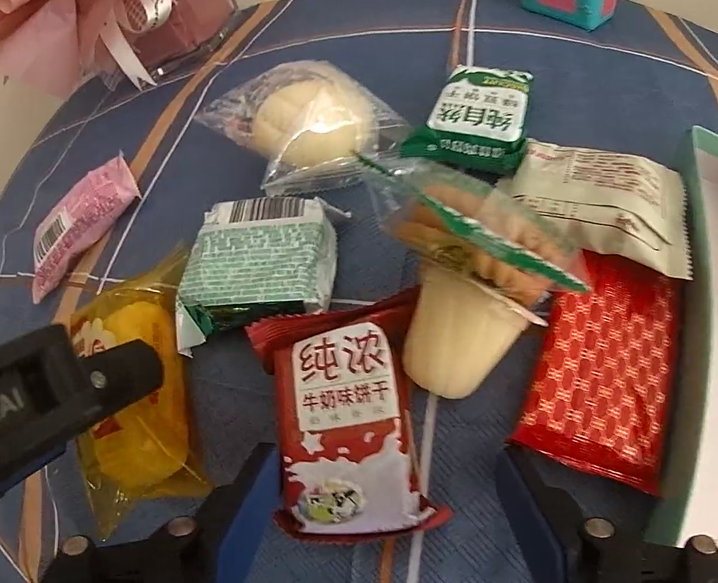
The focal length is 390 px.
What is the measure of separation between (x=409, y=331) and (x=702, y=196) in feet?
0.448

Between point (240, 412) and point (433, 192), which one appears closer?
point (433, 192)

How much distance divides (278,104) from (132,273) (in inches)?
4.86

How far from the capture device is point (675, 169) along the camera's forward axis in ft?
0.456

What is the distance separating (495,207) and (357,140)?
8.8cm

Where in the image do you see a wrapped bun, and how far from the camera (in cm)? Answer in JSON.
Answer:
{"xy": [309, 121], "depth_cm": 15.8}

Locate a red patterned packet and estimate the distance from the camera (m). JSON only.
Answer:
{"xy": [601, 369], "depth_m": 0.112}

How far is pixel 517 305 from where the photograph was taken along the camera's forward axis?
0.106 meters

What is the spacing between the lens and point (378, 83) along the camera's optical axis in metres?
0.218

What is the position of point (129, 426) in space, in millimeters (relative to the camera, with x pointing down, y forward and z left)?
(44, 113, 81)

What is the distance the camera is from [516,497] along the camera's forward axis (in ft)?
0.278

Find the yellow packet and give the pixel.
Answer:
(137, 407)

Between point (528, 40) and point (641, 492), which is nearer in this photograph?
point (641, 492)

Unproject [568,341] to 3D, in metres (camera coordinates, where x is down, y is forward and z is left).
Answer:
(0.015, 0.119, -0.072)

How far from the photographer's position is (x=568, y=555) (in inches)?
2.21

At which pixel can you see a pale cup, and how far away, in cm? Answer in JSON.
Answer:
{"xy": [461, 343], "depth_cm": 11.5}

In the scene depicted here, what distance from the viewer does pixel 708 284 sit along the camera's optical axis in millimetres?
97

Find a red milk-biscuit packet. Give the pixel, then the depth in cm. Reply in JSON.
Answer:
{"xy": [347, 407], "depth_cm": 11.7}

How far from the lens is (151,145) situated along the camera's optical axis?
25.5 centimetres

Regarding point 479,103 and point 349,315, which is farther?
point 479,103

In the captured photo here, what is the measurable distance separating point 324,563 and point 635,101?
295 mm

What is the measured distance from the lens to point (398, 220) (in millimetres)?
110
